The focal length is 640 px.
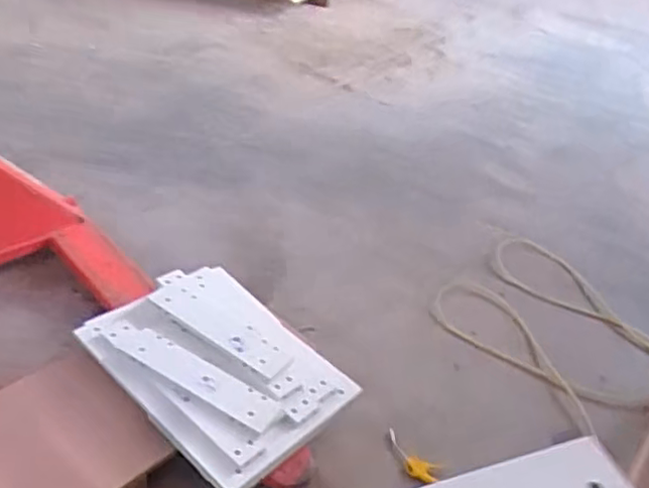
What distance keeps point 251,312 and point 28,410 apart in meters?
0.61

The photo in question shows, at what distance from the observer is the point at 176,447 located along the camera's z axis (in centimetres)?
149.3

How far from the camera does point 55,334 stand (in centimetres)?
188.1

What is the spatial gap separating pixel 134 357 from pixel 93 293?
0.37 metres

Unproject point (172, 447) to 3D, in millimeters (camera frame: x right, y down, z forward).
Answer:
(-357, 478, 1498)

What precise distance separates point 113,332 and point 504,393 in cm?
119.9

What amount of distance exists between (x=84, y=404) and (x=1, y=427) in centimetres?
18.9

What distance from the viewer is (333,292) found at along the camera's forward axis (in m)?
2.26

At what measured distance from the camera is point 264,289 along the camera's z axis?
226.3cm

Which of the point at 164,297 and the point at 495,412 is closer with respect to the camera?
the point at 164,297

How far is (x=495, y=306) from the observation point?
7.066 ft

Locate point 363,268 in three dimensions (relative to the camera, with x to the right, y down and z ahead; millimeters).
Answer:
(139, 88, 2279)

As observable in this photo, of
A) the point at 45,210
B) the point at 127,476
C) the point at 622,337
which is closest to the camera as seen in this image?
the point at 127,476

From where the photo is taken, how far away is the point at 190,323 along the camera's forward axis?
1706mm

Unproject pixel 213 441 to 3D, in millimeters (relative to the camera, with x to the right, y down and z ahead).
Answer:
(-260, 460, 1488)

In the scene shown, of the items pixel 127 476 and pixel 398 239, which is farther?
pixel 398 239

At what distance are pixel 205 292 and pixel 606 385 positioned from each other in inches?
54.68

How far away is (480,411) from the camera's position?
202.0 cm

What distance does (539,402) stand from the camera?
78.01 inches

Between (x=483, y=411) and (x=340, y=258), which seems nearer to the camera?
(x=483, y=411)

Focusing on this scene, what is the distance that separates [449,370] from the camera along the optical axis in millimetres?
2061

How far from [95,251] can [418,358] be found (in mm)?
1095

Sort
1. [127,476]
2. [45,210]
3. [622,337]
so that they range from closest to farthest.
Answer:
[127,476] → [45,210] → [622,337]
